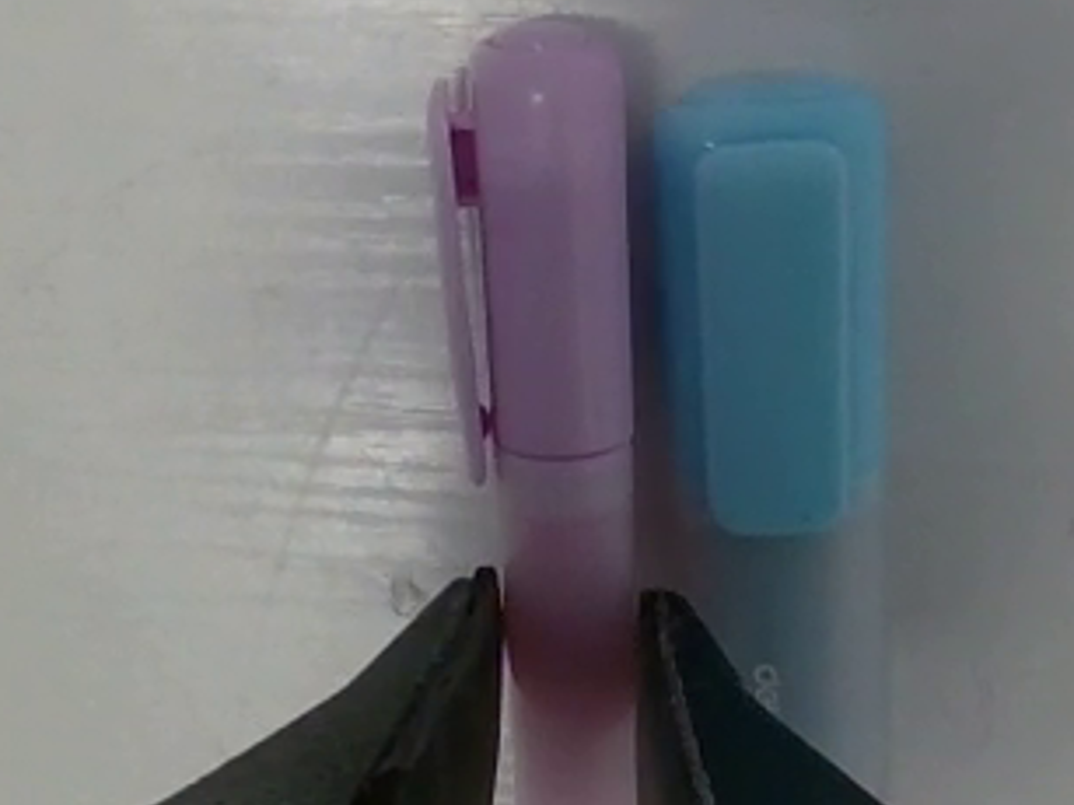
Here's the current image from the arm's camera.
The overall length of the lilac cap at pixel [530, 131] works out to 4 cm.
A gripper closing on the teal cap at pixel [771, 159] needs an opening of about 2 cm.
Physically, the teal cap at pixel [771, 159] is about 5 cm in length.
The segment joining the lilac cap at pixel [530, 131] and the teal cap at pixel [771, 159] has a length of 2 cm.
